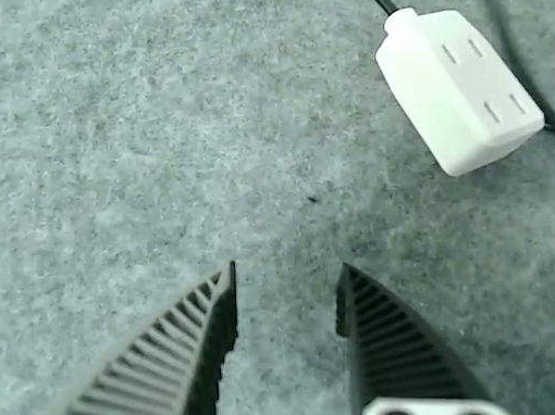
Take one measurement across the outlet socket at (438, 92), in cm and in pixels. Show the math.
Actual span ~ 3.3 cm
Edges: (407, 116), (494, 50)
Apparent span = sqrt((494 - 407)**2 + (116 - 50)**2) = 109 px
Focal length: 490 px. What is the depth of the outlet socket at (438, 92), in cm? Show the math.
Depth = focal length * actual span / apparent span = 490 * 3.3 / 109 = 14.8 cm
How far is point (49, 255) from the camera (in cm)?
17.3
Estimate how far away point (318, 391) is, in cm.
15.0
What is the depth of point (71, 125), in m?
0.184
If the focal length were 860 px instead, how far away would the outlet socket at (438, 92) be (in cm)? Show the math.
Depth = focal length * actual span / apparent span = 860 * 3.3 / 109 = 26.0 cm
